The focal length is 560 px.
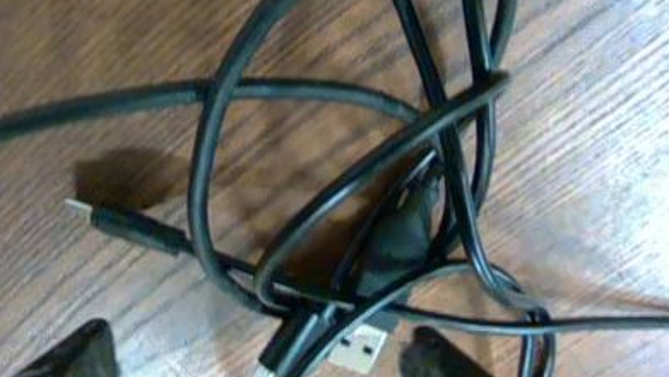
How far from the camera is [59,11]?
11.2cm

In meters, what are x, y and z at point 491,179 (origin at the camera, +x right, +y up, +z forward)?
(0.039, 0.003, 0.147)

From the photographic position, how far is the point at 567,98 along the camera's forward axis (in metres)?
0.14

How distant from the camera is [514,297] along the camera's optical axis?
0.16 m

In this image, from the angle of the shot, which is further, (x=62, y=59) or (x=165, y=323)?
(x=165, y=323)

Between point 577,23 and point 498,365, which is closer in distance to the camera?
point 577,23

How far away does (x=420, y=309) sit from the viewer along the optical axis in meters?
0.15

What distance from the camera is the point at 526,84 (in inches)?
5.45

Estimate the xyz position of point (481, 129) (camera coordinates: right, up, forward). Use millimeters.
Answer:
(34, 14, 133)

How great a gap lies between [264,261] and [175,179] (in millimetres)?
29

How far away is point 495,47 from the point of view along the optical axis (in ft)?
0.42

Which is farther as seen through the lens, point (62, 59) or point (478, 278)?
point (478, 278)

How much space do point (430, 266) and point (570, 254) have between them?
4.3 centimetres

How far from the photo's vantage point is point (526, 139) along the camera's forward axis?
0.473ft

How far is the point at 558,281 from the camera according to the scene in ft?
0.53

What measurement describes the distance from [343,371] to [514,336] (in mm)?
48

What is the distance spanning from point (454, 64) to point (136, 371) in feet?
0.38

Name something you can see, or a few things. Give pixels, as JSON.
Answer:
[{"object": "thin black tangled cables", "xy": [409, 223]}]
